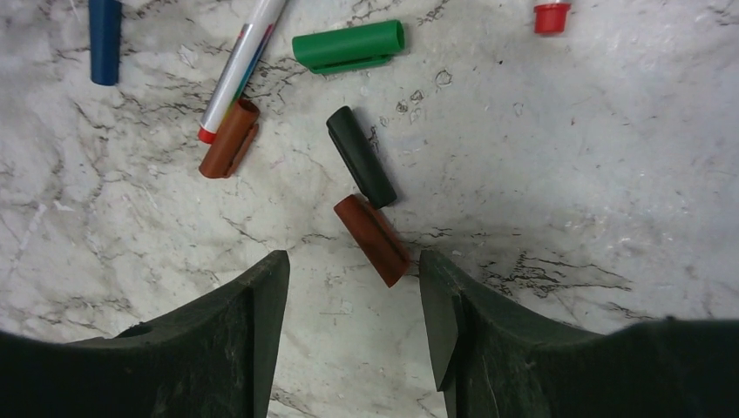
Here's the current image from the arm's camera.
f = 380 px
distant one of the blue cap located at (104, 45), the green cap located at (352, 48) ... blue cap
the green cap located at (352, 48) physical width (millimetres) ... 14
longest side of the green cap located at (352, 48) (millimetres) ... 42
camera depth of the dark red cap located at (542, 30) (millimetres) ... 115
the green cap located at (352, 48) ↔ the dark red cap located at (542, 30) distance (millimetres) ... 64
